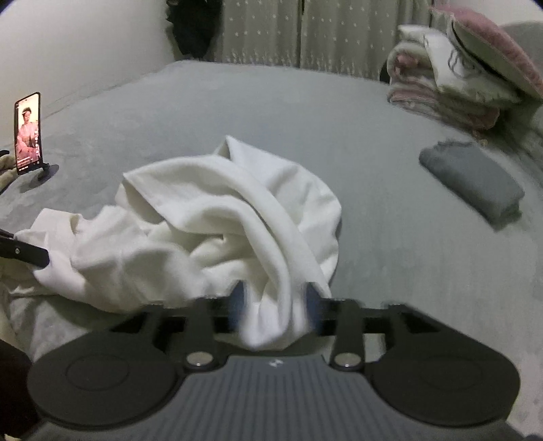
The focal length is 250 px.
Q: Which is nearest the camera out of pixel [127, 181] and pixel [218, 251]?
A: pixel [218, 251]
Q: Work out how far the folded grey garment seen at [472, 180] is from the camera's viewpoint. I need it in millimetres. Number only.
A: 325
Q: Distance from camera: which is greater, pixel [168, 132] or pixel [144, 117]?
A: pixel [144, 117]
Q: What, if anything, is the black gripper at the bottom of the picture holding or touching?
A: The gripper's blurred fingertips are at the near edge of the crumpled pale fabric, but it is not clear whether they are gripping it.
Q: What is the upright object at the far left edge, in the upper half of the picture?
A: It is a smartphone with its screen lit.
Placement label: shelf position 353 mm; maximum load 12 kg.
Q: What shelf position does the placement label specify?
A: The label specifies a shelf position of 353 mm.
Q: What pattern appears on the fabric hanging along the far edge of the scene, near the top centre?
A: The fabric near the top centre has a light floral or leafy print.
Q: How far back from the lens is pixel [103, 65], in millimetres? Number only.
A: 1312
